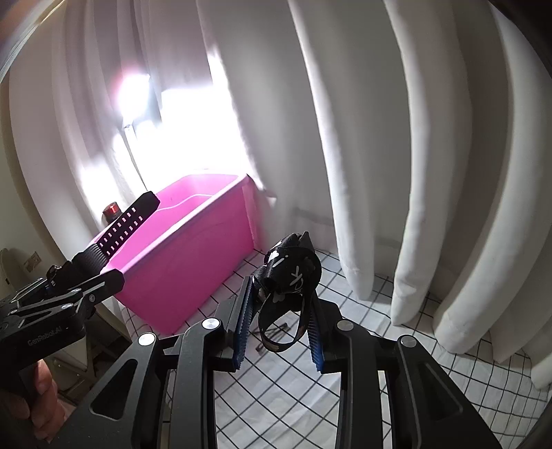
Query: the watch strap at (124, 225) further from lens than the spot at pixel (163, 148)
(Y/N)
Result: N
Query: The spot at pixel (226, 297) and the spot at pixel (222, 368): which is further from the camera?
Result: spot at pixel (226, 297)
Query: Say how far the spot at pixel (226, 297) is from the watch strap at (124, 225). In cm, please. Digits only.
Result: 28.7
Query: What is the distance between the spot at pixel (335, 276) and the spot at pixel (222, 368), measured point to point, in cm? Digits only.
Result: 36.5
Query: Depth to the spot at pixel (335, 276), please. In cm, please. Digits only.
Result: 40.3
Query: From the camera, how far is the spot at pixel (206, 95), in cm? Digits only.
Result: 41.5
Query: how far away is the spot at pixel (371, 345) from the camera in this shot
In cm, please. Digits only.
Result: 6.4
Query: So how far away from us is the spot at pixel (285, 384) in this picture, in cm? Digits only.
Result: 25.8
